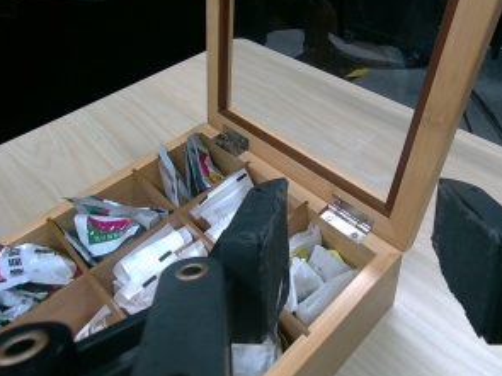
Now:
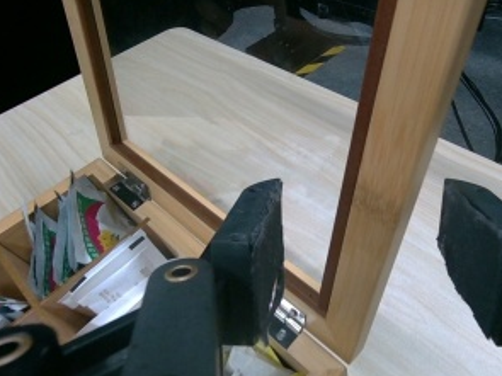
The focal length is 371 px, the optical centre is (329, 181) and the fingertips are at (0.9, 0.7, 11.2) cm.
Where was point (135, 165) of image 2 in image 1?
[238, 125]
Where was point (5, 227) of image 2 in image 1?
[144, 163]
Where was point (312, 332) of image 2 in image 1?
[376, 234]
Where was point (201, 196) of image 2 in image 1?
[294, 145]
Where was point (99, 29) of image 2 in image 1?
[229, 22]
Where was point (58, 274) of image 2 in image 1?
[187, 194]
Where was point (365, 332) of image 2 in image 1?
[417, 226]
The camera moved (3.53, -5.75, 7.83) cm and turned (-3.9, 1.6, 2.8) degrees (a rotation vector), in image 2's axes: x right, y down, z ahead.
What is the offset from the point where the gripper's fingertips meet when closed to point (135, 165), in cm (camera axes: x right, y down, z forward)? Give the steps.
In image 1: (238, 125)
Lens distortion: small
Without the rotation = (238, 125) rotated by (3.9, -1.6, -2.8) degrees = (222, 103)
Shift in x = 222 - 135 = 87 px
Pixels from centre = 222 - 329 = -107 px
Depth = (focal length · move right - pixels from centre · move ahead) / shift = (371 · 3.53 - (-107) · 7.83) / 87 = (1309.63 - (-837.81)) / 87 = 2147.44 / 87 = 24.7 cm
Right of the camera = (x - centre x) · depth / focal length = (135 - 329) · 24.7 / 371 = -12.9 cm
Down from the camera = (y - centre y) · depth / focal length = (165 - 181) · 24.7 / 371 = -1.1 cm
Offset = (right, down, depth) - fingertips = (-12.9, -1.1, 24.7) - (0.9, 0.7, 11.2) = (-13.8, -1.8, 13.5) cm
Between the fingers? no
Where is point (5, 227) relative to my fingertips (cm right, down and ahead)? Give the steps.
In image 1: (144, 163)
Lens distortion: small
Without the rotation = (144, 163) rotated by (3.9, -1.6, -2.8) degrees = (129, 147)
Shift in x = 129 - 5 = 124 px
Pixels from centre = 129 - 329 = -200 px
Depth = (focal length · move right - pixels from centre · move ahead) / shift = (371 · 3.53 - (-200) · 7.83) / 124 = (1309.63 - (-1566)) / 124 = 2875.63 / 124 = 23.2 cm
Right of the camera ≈ -20.5 cm
Down from the camera ≈ 2.9 cm
Offset = (right, down, depth) - fingertips = (-20.5, 2.9, 23.2) - (0.9, 0.7, 11.2) = (-21.4, 2.2, 12.0) cm
Between the fingers? no
